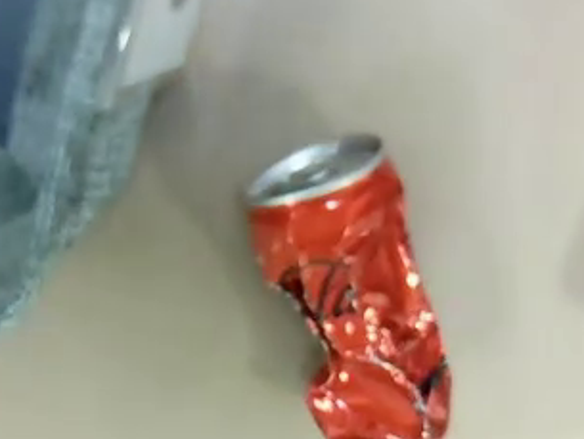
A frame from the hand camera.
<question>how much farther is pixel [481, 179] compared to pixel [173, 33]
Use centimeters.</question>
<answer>7.0</answer>
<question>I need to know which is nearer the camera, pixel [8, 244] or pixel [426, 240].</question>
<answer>pixel [8, 244]</answer>
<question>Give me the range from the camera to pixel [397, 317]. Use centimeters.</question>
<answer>24.4</answer>
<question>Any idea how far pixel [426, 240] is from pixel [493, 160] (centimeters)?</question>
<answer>4.2</answer>
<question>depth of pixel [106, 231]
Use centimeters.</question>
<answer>25.6</answer>
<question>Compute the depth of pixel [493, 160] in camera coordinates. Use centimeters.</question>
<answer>26.9</answer>
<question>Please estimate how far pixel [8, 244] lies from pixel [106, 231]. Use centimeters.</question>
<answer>4.7</answer>
